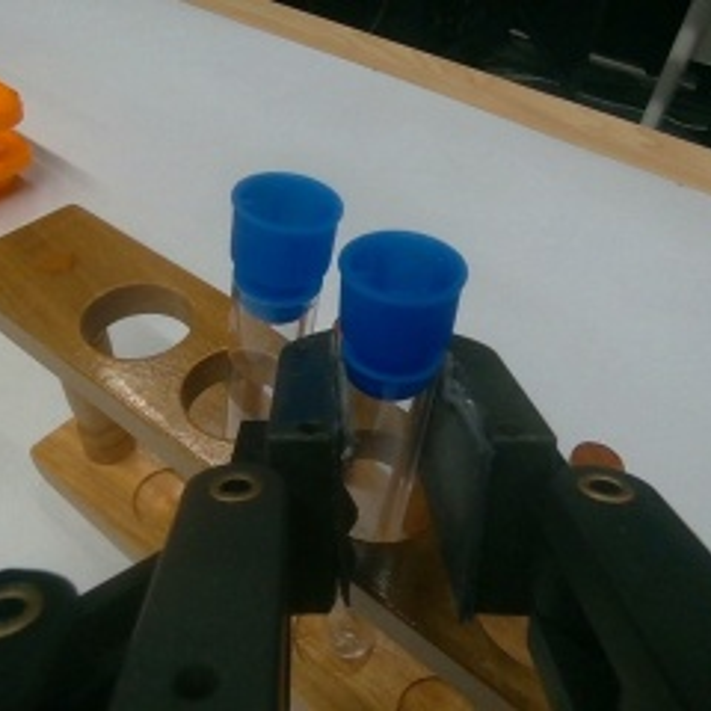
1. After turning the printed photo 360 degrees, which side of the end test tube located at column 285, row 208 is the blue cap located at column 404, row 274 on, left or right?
right
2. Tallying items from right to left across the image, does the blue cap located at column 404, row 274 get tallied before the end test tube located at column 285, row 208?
yes
